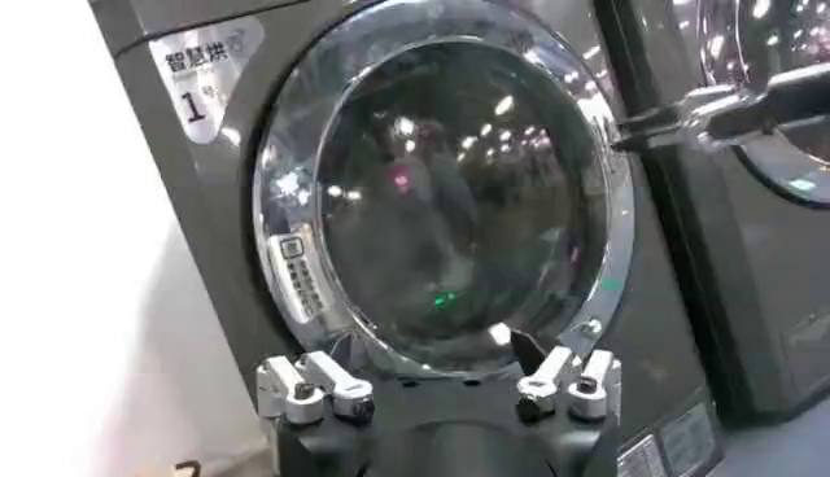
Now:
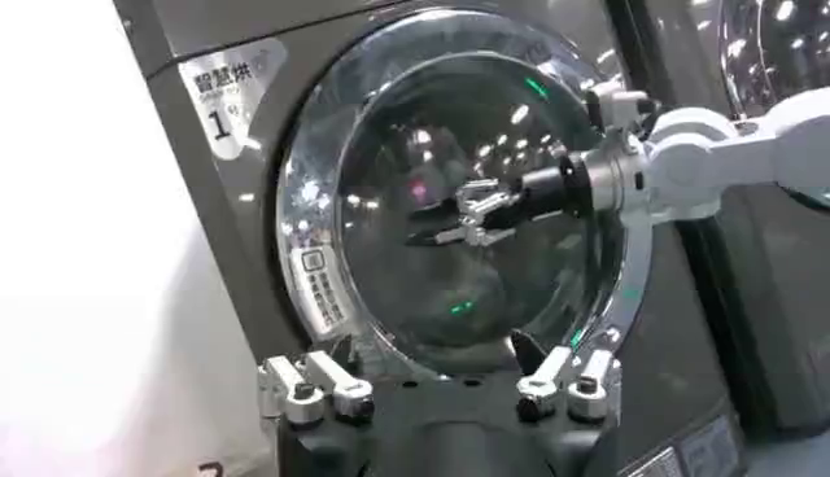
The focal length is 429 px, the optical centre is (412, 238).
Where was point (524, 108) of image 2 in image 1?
[508, 98]
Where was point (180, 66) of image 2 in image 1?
[151, 44]
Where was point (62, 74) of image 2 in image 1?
[25, 57]
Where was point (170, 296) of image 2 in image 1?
[144, 291]
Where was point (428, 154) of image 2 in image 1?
[411, 144]
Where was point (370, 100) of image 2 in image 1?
[350, 85]
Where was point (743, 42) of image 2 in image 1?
[722, 38]
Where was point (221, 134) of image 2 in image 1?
[195, 116]
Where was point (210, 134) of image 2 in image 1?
[183, 116]
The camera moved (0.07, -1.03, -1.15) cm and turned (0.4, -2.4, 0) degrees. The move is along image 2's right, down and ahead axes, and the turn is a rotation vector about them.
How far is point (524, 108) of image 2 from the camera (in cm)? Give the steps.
Same point in image 1: (508, 98)
Lens distortion: small
Without the rotation = (508, 98) rotated by (-0.4, 2.4, 0) degrees = (527, 100)
Disparity in y = 100 - 108 = -8 px, too small to triangulate
Depth: about 58.8 cm
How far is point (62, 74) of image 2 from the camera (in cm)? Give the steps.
Same point in image 1: (25, 57)
Lens distortion: small
Without the rotation = (25, 57) rotated by (-0.4, 2.4, 0) degrees = (57, 67)
Disparity in y = 67 - 74 = -7 px, too small to triangulate
Depth: about 106.1 cm
